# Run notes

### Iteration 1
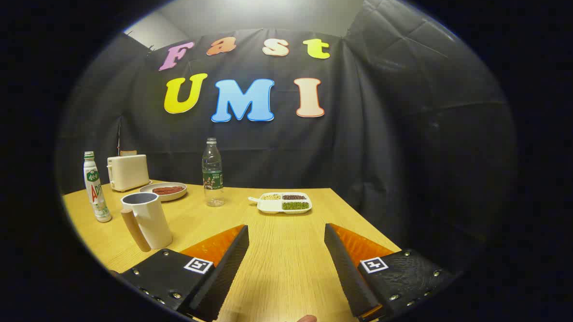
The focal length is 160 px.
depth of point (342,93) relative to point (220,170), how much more 39.7 cm

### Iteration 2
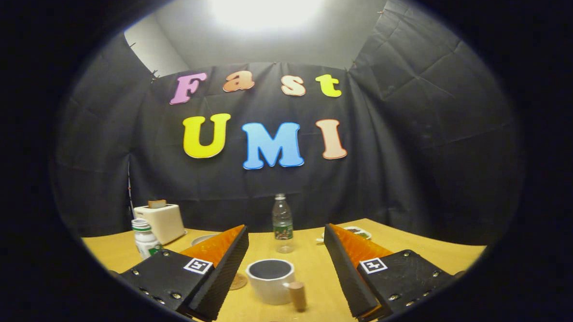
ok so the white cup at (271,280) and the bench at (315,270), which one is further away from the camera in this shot the bench
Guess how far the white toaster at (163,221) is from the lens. 39.2 cm
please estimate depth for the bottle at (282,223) 41.6 cm

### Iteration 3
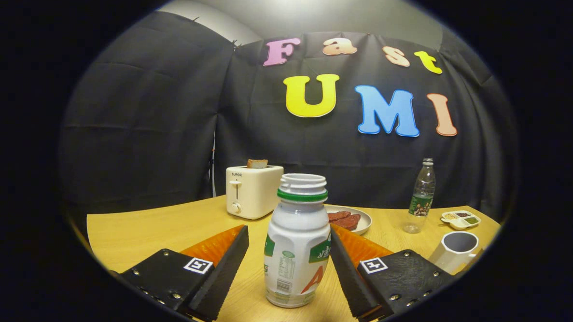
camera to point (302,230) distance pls 9.9 cm
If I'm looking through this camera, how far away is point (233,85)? 87.6 cm
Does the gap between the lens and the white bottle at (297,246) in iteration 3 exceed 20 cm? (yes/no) no
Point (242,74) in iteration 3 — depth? 86.7 cm

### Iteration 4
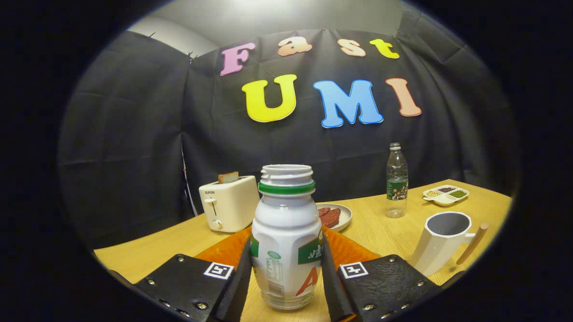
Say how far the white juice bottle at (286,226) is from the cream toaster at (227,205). 34.2 cm
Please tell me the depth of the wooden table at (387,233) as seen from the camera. 24.8 cm
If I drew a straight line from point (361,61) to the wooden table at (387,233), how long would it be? 103.6 cm

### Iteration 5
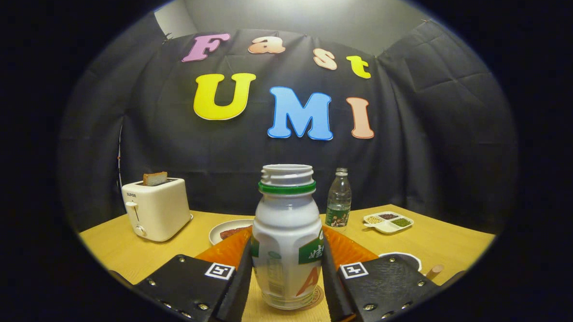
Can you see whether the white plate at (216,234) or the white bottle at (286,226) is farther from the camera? the white plate
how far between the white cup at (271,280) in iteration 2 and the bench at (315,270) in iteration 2 18.7 cm
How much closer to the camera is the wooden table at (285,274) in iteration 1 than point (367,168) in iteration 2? 76.5 cm
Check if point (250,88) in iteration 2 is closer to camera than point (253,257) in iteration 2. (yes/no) no
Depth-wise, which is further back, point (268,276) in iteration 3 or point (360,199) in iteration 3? point (360,199) in iteration 3
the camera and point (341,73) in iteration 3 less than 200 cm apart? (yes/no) yes
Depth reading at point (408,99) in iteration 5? 78.9 cm
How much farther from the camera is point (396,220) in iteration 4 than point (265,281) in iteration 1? 15.0 cm
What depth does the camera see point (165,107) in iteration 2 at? 82.7 cm
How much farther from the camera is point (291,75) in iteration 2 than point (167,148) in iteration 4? 33.1 cm
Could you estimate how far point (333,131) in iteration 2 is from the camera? 98.2 cm
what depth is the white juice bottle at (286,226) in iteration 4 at 9.1 cm
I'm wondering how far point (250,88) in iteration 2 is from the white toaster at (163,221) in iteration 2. 102.5 cm
